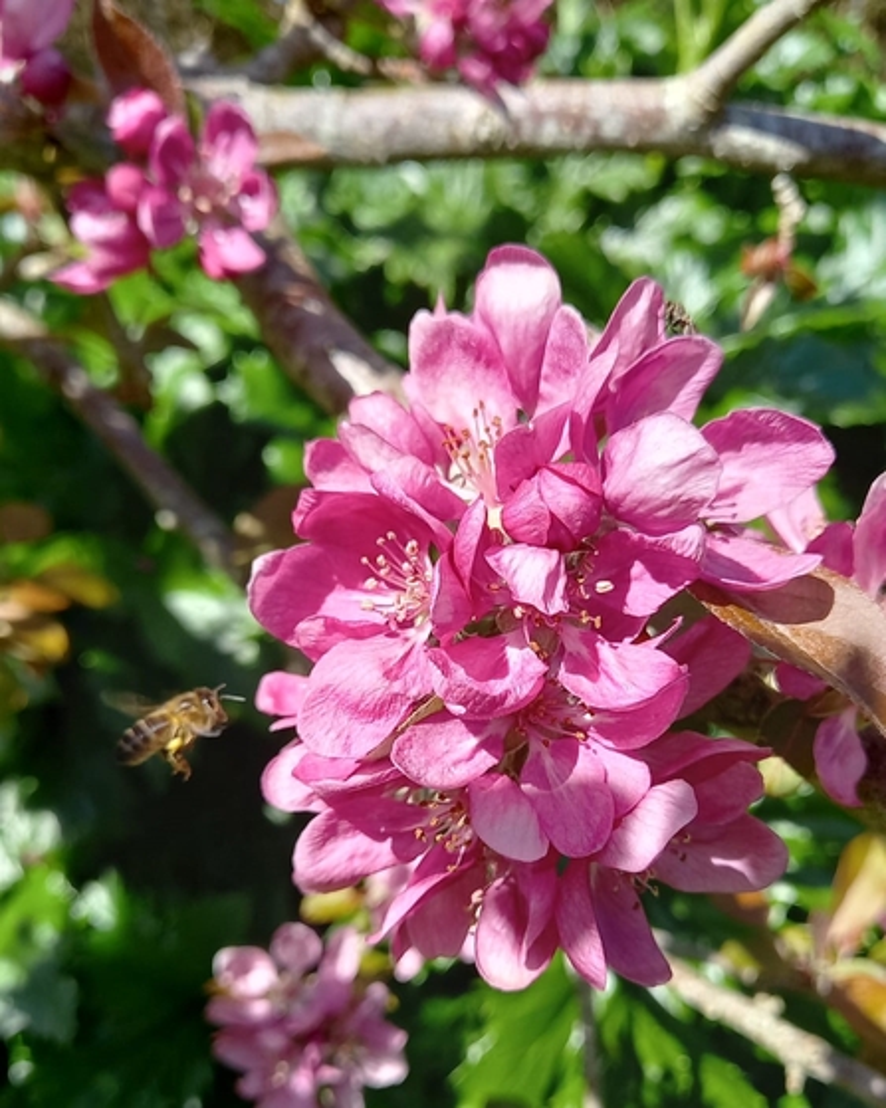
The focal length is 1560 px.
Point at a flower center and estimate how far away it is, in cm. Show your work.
Position in the image: (474, 454)
Endpoints: (470, 498), (480, 401)
Size in pixels = √((480 - 470)² + (498 - 401)²) = 98 px
Actual size ≈ 1.1 cm
Distance from the camera = focal length × actual size / size in pixels = 1560 × 1.1 / 98 = 17.5 cm
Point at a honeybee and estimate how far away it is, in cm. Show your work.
Position in the image: (175, 728)
Endpoints: (119, 760), (240, 696)
Size in pixels = √((240 - 119)² + (760 - 696)²) = 137 px
Actual size ≈ 1.8 cm
Distance from the camera = focal length × actual size / size in pixels = 1560 × 1.8 / 137 = 20.5 cm
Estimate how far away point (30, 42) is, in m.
0.216
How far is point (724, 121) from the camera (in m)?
0.263
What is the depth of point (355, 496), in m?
0.161
